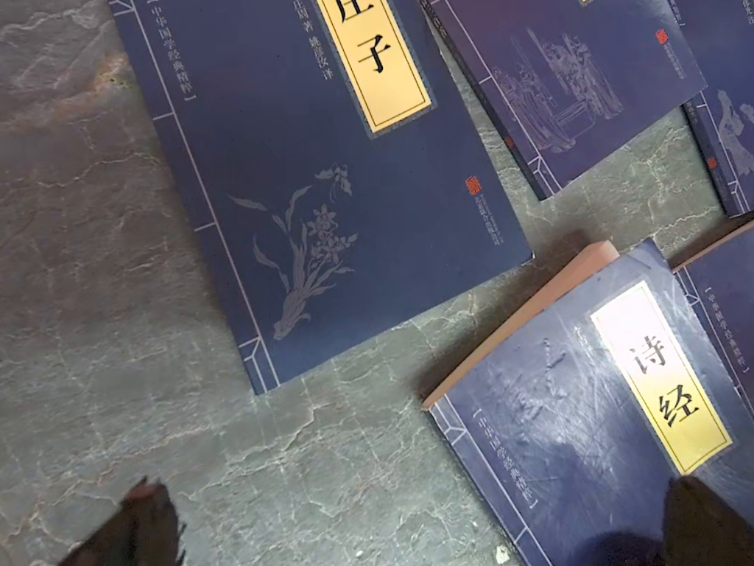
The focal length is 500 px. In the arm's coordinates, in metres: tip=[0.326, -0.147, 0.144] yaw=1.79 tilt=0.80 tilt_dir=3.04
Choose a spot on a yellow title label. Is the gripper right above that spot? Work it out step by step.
Yellow title label: at (356, 10)
Where the gripper would land: (327, 431)
Gap right in the picture: about 0.001 m
Gap up in the picture: about 0.180 m
Picture right, in the arm's axes = (cos(yaw), sin(yaw)) = (cos(1.79), sin(1.79)) = (-0.217, 0.976)
Picture up, in the arm's axes = (-sin(yaw), cos(yaw)) = (-0.976, -0.217)
Move = gap right * picture right + gap up * picture up = 0.001 * (-0.217, 0.976) + 0.180 * (-0.976, -0.217) = (-0.176, -0.038) m
Goal = tip + move = (0.326, -0.147) + (-0.176, -0.038) = (0.150, -0.185) m
Length of the move = sqrt((-0.176)^2 + (-0.038)^2) = 0.180 m
Lined up (within 0.02 m)? 0.180 >= 0.02, so no
